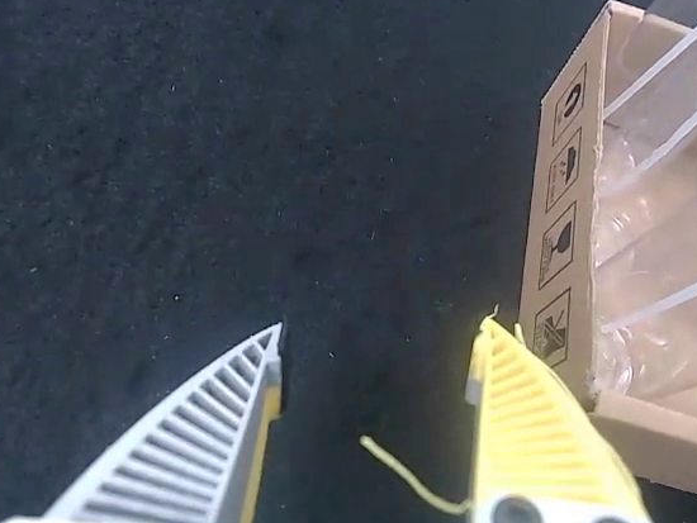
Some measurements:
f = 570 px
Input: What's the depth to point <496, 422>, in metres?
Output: 0.104 m
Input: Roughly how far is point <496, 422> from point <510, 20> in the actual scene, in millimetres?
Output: 244 mm
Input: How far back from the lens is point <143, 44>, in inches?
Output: 9.5 in
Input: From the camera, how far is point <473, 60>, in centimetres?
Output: 27.0 cm
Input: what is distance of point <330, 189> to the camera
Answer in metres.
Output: 0.222 m
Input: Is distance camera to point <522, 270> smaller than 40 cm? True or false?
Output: true
